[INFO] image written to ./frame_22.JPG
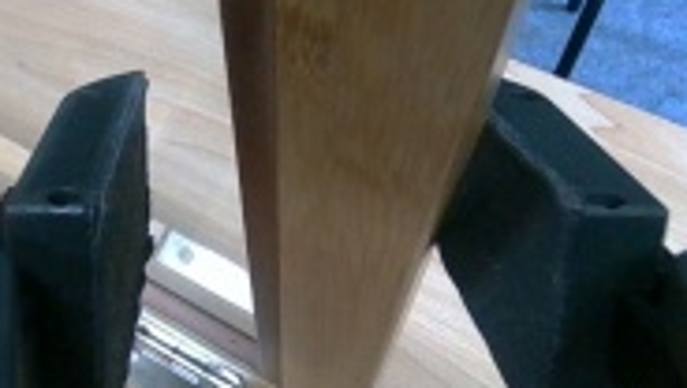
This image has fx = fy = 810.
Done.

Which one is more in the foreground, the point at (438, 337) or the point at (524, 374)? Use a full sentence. In the depth comparison of the point at (438, 337) and the point at (524, 374), the closer one is the point at (524, 374).
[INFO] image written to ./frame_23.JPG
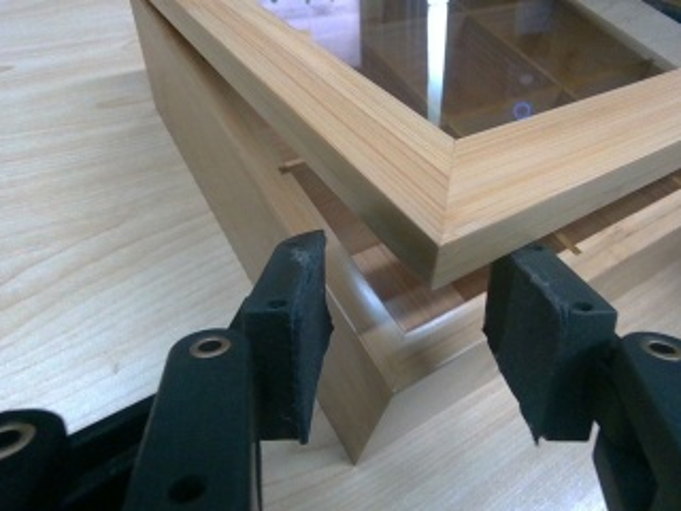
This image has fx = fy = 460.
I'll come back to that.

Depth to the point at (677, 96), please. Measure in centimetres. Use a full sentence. The estimated depth of the point at (677, 96) from the camera is 12.0 centimetres.
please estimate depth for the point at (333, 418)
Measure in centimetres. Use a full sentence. The camera depth at the point at (333, 418) is 17.1 centimetres.
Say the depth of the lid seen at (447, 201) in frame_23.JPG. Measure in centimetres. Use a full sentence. Relative to the camera, the lid seen at (447, 201) in frame_23.JPG sits at a depth of 8.1 centimetres.
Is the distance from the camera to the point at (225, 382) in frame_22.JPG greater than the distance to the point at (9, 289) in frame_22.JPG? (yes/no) yes
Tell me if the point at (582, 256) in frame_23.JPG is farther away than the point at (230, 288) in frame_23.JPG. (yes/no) no
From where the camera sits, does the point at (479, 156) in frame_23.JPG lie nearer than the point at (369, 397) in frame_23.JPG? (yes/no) yes
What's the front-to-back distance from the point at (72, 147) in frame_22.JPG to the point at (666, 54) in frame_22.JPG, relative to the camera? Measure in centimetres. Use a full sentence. How much farther the point at (666, 54) in frame_22.JPG is than the point at (72, 147) in frame_22.JPG from the camera: 138.3 centimetres.
